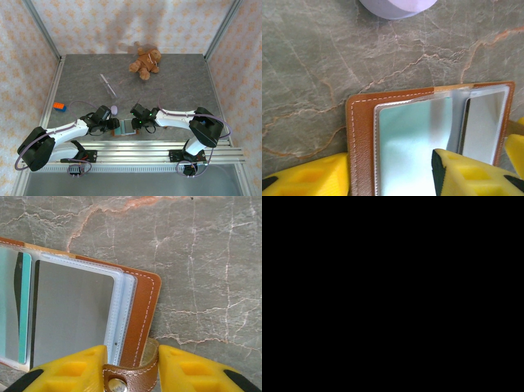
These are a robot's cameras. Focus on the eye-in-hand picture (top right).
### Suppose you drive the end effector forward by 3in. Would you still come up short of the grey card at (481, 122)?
no

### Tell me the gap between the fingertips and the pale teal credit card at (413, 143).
2.0cm

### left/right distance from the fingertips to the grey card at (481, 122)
7.9cm right

